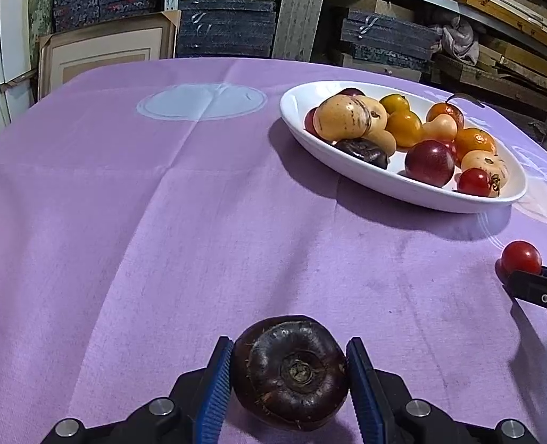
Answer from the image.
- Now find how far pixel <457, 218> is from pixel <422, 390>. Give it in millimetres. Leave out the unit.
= 160
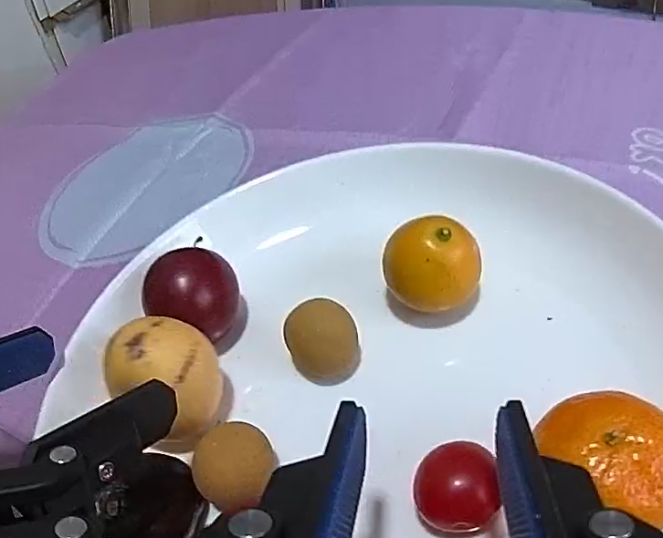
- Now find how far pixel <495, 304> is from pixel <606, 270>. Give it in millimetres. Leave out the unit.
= 47
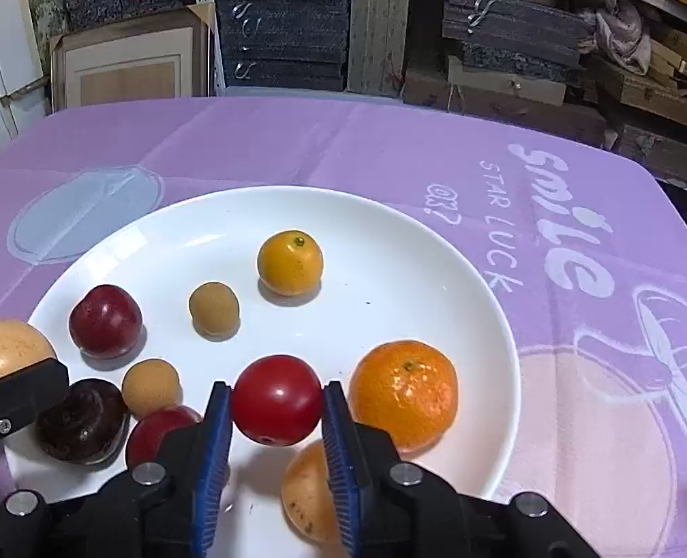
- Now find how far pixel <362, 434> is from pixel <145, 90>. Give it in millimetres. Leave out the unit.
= 1325
